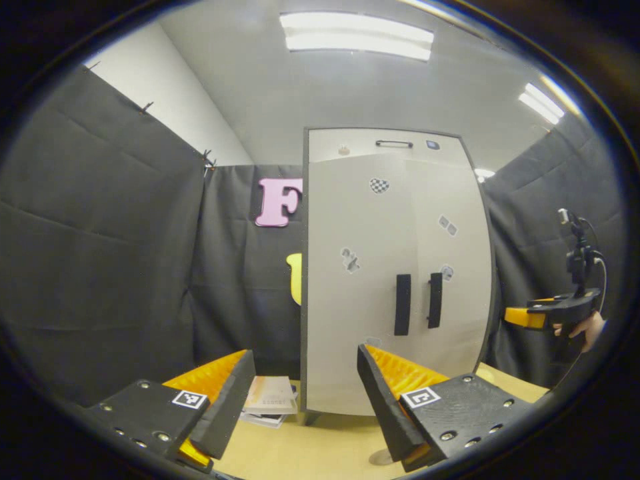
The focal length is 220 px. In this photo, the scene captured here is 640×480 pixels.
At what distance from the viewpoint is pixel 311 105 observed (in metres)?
1.820

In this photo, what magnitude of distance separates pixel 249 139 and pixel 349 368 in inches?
108.90

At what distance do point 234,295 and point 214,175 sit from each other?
0.807 meters

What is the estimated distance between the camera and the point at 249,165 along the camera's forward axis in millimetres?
1181

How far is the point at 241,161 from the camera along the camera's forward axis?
2309 millimetres

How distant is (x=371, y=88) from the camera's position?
1.556 m

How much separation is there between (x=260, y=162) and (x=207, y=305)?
256.3 cm

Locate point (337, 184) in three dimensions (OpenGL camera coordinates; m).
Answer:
(0.046, 0.165, -0.541)

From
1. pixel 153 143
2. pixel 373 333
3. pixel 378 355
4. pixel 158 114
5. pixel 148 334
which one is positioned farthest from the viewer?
pixel 158 114

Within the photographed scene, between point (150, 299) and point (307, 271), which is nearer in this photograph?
point (307, 271)

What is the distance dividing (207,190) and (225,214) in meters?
0.221

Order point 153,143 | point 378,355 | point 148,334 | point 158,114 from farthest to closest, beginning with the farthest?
point 158,114 > point 153,143 > point 148,334 > point 378,355

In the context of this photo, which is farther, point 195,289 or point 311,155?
point 195,289

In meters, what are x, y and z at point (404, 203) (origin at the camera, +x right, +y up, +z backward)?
(0.218, 0.106, -0.512)

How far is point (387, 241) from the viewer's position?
1.621 ft

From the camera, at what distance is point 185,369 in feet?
2.171

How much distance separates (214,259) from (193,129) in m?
1.398

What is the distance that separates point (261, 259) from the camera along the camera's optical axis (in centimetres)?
100.8

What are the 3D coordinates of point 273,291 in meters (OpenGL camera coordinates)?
(-0.215, -0.273, -0.958)

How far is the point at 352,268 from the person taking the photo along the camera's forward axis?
19.21 inches

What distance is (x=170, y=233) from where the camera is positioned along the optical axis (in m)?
0.813

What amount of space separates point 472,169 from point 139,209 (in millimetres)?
1258

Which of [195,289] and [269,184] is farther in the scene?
[269,184]
